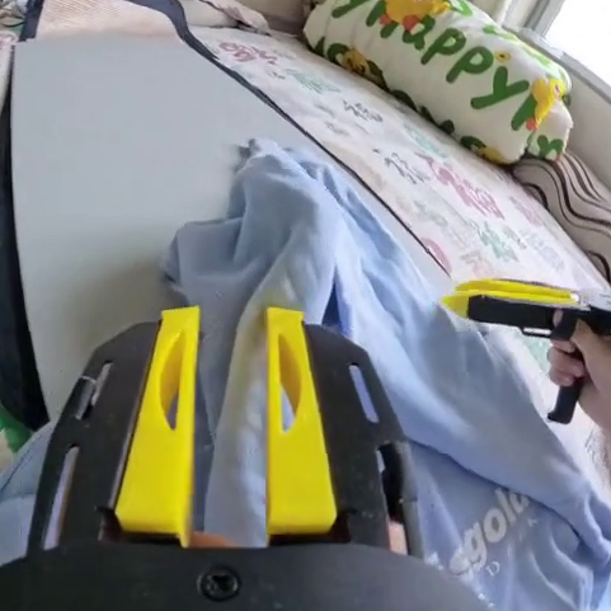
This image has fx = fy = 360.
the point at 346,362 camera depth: 101 millimeters
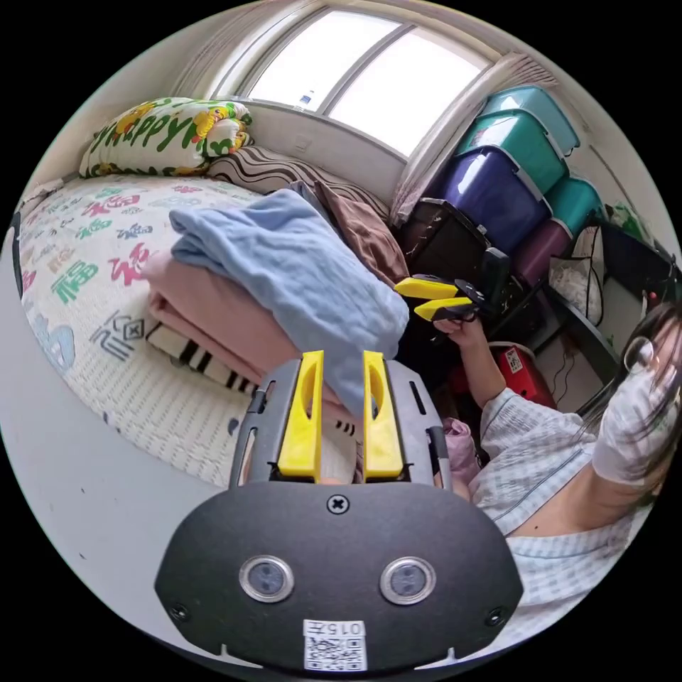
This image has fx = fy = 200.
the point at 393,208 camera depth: 921 millimeters
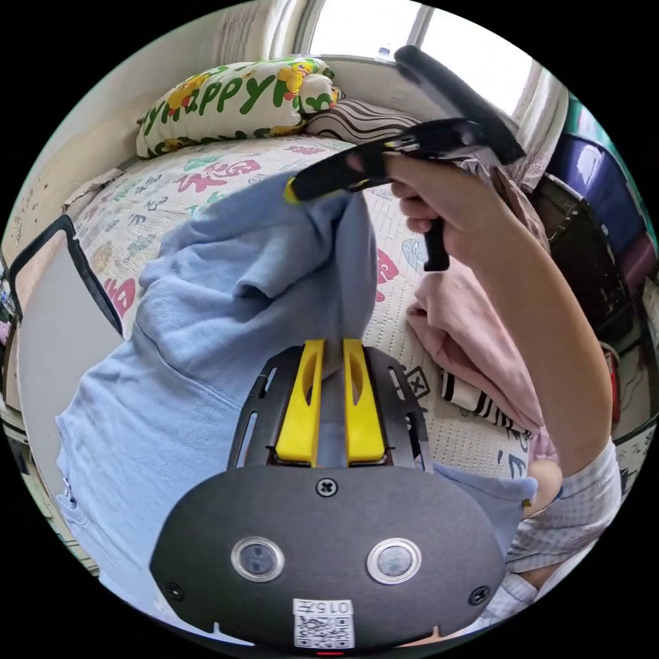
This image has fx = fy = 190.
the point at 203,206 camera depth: 243 millimeters
